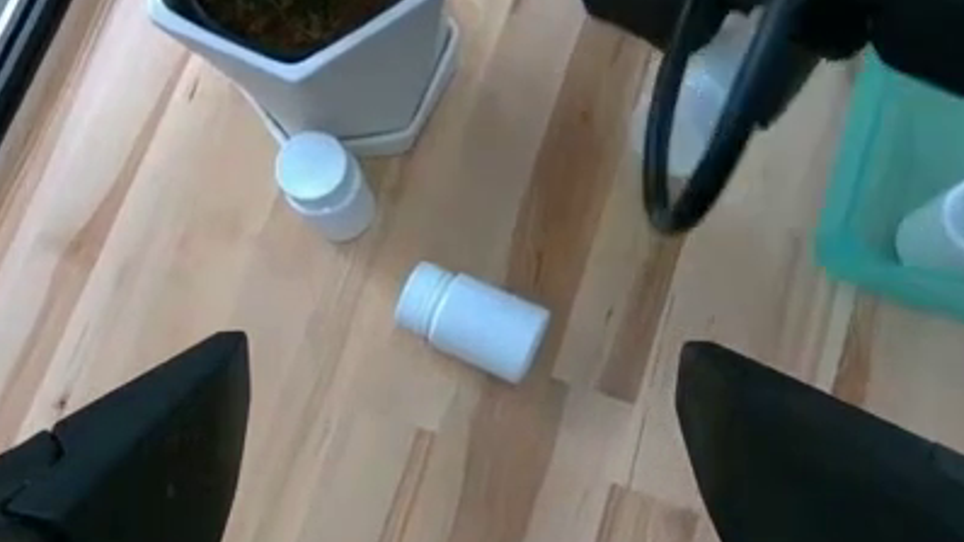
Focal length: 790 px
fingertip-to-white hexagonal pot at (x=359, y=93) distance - 27.4 centimetres
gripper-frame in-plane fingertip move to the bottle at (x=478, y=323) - right by 2.5 centimetres; down by 11.1 centimetres
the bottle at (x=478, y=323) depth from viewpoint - 38.2 centimetres
